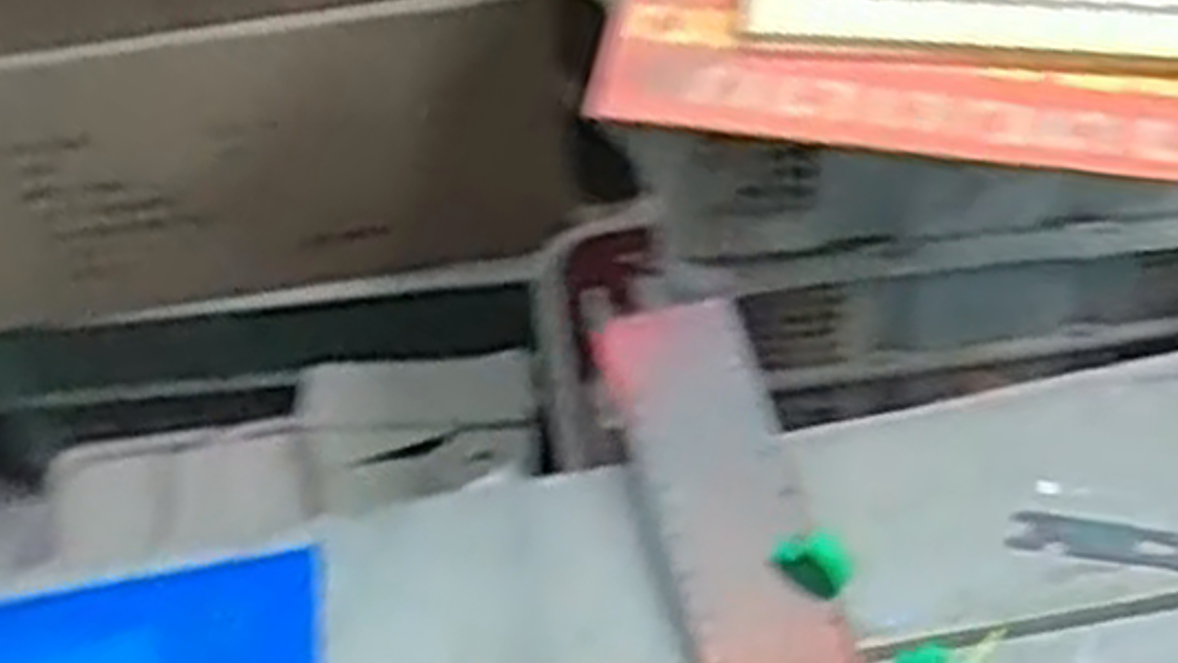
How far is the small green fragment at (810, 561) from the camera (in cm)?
81.3
